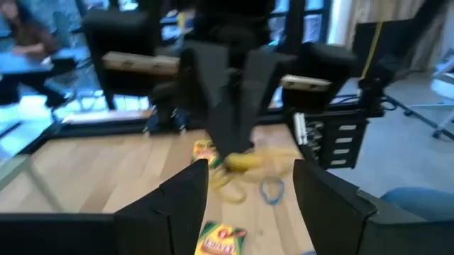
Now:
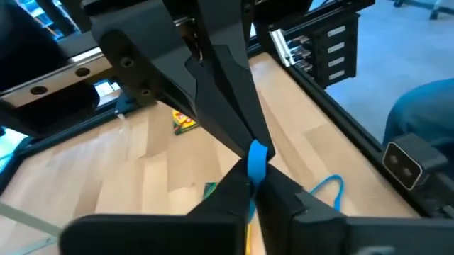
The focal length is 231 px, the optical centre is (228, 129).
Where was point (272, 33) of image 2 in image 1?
[295, 116]
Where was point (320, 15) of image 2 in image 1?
[337, 110]
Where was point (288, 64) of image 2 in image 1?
[301, 142]
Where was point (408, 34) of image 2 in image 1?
[412, 144]
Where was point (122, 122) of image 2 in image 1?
[146, 140]
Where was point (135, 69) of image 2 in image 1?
moved
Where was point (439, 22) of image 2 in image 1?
[441, 142]
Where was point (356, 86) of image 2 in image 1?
[353, 174]
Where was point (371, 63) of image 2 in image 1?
[372, 158]
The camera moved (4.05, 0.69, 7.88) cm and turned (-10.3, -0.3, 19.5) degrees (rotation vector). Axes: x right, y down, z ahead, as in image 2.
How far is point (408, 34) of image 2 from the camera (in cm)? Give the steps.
In image 1: (412, 144)
Lens distortion: small
Without the rotation = (412, 144) rotated by (10.3, 0.3, -19.5) degrees = (407, 38)
Shift in y = 38 - 34 = 4 px, too small to triangulate
Estimated depth ≈ 174.0 cm
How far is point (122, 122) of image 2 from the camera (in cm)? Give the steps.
In image 1: (146, 140)
Lens distortion: small
Without the rotation = (146, 140) rotated by (10.3, 0.3, -19.5) degrees = (149, 126)
Shift in x = 149 - 122 = 27 px
Pixels from centre = 149 - 228 = -79 px
Depth = (focal length × move right - pixels from centre × move ahead) / shift = (231 × 4.05 - (-79) × 7.88) / 27 = (935.55 - (-622.52)) / 27 = 1558.07 / 27 = 57.7 cm
